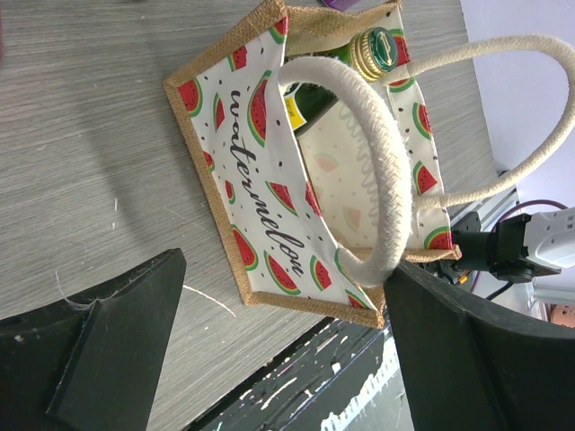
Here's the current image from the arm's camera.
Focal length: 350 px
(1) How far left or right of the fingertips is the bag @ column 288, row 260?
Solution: Right: 3mm.
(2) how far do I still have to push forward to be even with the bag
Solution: Approximately 69mm.
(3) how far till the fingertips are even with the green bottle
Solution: Approximately 111mm.
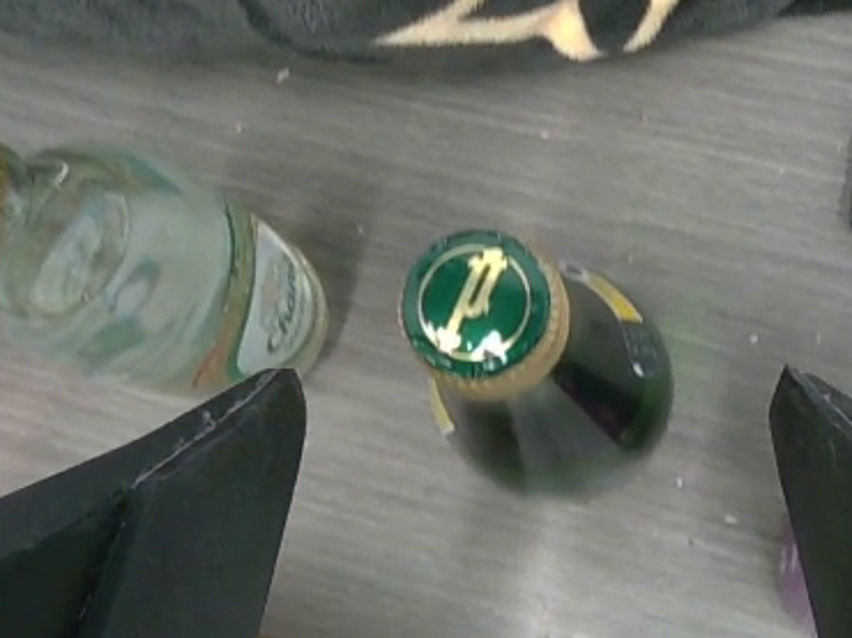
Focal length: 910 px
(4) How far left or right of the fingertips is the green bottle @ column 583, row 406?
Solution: Right: 10mm.
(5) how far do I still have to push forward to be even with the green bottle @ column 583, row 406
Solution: Approximately 24mm.
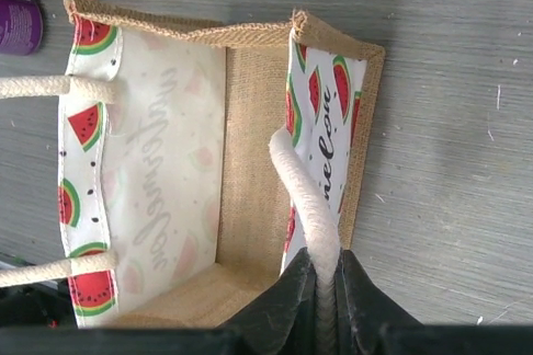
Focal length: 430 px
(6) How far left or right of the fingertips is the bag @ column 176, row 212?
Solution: Left: 120mm.
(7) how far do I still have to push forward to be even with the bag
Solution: Approximately 130mm.
